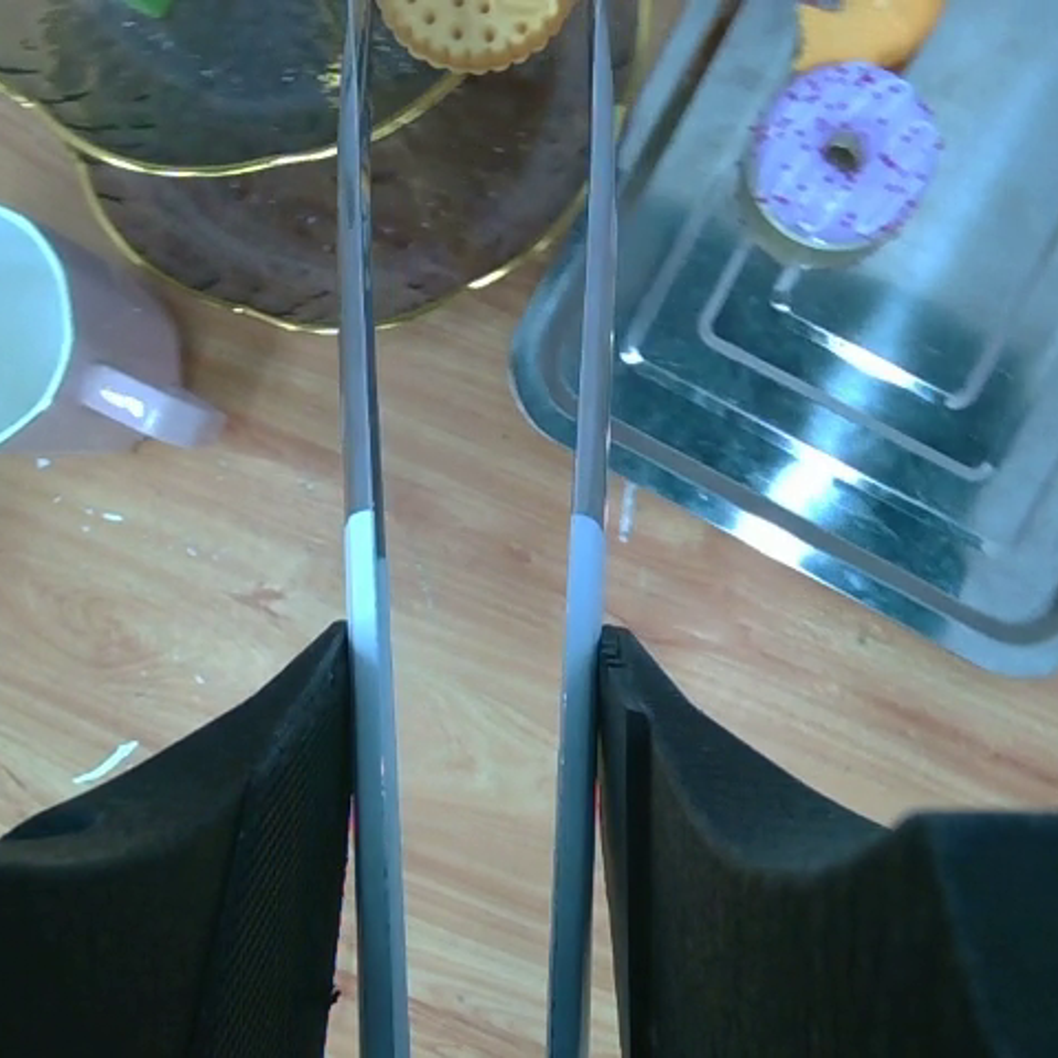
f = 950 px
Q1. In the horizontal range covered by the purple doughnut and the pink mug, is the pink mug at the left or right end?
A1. left

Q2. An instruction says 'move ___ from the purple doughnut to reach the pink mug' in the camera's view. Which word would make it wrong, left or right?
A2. right

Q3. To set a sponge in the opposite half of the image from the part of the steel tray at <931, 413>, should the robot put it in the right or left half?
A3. left

